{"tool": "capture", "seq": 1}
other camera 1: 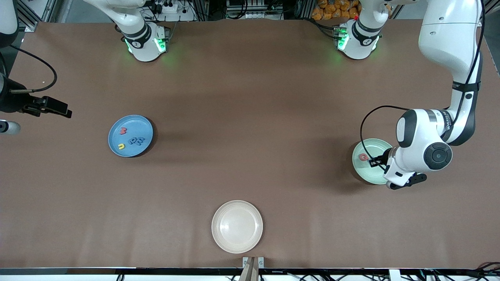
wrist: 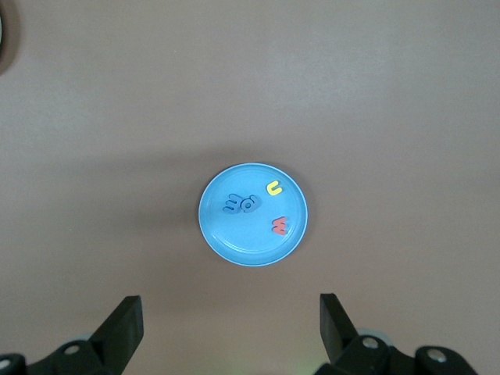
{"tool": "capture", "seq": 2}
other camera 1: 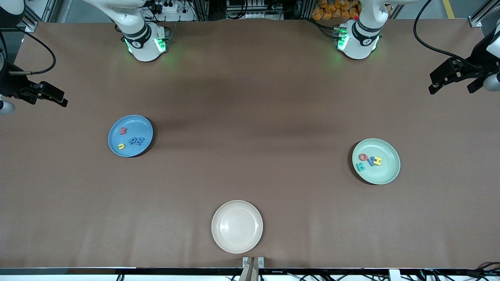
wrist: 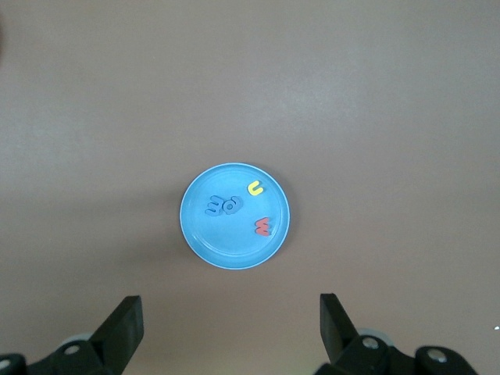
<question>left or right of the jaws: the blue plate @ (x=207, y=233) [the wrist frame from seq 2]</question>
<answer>left</answer>
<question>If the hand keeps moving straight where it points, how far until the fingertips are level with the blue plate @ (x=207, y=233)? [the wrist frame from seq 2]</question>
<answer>40.3 cm</answer>
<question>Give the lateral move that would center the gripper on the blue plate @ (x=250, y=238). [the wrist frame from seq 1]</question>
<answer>1.2 cm to the right</answer>
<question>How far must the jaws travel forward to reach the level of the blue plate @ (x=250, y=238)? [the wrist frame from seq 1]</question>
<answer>41.2 cm</answer>
